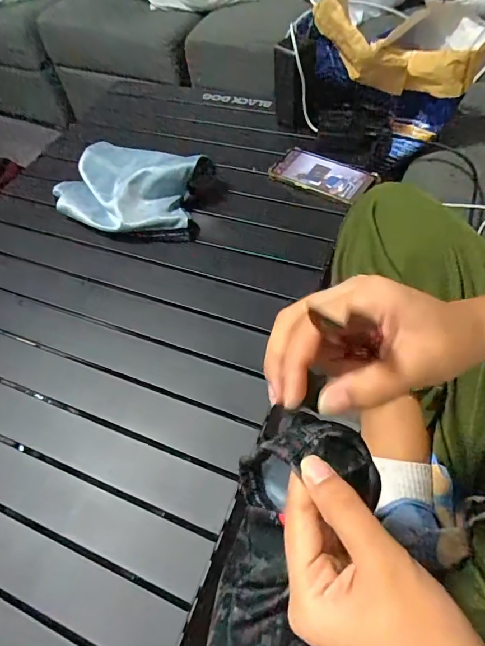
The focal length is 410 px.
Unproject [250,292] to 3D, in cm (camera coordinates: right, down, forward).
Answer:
(1.0, -4.1, 54.7)

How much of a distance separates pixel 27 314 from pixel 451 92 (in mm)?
723

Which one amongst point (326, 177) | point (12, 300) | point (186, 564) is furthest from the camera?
point (326, 177)

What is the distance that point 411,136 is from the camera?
0.724 meters

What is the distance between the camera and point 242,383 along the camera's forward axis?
1.554 ft

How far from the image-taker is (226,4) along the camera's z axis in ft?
3.839

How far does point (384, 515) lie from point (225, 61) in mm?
1165

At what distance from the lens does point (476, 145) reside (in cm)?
74.0

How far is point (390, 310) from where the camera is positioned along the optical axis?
204 millimetres

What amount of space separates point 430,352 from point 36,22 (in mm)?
1604

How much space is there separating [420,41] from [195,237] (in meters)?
0.507

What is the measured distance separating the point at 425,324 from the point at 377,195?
30.5 centimetres

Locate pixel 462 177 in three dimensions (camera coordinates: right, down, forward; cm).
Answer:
(37.7, -25.0, 69.8)

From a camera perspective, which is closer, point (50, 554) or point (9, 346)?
point (50, 554)

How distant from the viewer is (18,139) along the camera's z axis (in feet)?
5.353

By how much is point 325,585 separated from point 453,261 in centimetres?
35.6

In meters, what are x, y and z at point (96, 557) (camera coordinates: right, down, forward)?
(-0.140, 0.224, 0.388)

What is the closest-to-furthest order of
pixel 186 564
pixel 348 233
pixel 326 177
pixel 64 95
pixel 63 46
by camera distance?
pixel 186 564 → pixel 348 233 → pixel 326 177 → pixel 63 46 → pixel 64 95

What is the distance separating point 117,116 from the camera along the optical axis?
4.926 feet

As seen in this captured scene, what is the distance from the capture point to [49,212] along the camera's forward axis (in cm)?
67.6

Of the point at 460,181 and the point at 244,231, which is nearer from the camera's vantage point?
the point at 244,231

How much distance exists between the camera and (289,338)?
0.696 feet

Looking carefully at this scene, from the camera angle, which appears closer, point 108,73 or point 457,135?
point 457,135
